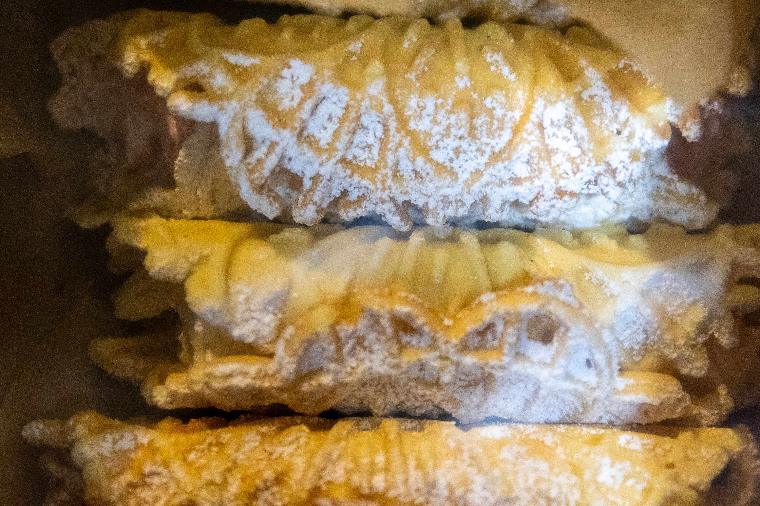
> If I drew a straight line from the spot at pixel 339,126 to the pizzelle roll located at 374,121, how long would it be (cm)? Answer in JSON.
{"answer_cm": 0.6}
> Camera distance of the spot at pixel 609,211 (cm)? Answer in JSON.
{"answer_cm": 12.3}
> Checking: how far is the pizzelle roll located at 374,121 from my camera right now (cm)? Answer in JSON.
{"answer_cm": 11.1}
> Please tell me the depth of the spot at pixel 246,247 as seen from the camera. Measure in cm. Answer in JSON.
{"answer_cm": 11.9}
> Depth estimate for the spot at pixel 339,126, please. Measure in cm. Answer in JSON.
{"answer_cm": 11.0}
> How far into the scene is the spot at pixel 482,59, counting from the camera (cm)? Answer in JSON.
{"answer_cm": 11.1}
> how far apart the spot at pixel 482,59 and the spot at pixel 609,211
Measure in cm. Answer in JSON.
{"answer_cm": 4.0}
